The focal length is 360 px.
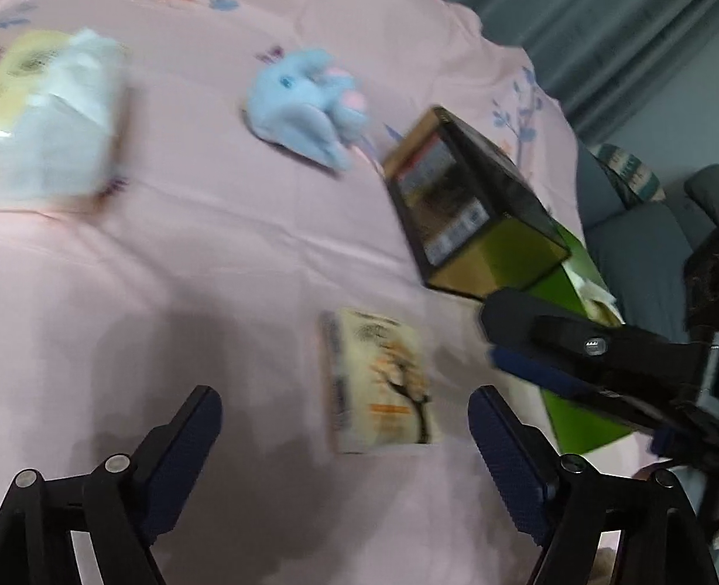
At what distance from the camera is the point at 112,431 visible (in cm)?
11.0

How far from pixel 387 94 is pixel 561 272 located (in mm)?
384

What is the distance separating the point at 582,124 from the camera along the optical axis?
1.151 metres

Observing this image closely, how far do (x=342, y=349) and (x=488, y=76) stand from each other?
25.68 inches

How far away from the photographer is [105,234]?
0.148 m

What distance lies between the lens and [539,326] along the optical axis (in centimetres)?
9.5

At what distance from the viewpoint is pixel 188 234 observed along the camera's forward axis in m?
0.181

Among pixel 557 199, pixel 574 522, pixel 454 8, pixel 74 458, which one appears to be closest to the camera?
pixel 574 522

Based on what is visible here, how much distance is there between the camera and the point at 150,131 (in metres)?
0.200

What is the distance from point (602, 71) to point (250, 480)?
5.197ft

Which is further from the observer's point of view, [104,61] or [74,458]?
[104,61]

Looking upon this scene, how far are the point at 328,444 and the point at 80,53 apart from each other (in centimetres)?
24.8

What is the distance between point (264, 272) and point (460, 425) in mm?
158

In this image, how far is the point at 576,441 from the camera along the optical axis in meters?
0.258

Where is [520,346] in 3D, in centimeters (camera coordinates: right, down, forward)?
(4.7, 1.6, 9.8)

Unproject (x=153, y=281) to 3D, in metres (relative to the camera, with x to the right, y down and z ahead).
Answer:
(-0.099, -0.005, 0.153)

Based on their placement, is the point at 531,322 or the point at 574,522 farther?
the point at 531,322

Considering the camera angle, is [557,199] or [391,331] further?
[557,199]

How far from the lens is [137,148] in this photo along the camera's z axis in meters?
0.187

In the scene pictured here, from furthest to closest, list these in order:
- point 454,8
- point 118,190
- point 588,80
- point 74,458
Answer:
1. point 588,80
2. point 454,8
3. point 118,190
4. point 74,458

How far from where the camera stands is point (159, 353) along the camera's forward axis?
5.48 inches

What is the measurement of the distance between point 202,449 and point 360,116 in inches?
9.29

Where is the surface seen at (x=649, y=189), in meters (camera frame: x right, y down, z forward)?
(0.972, -0.341, 0.882)
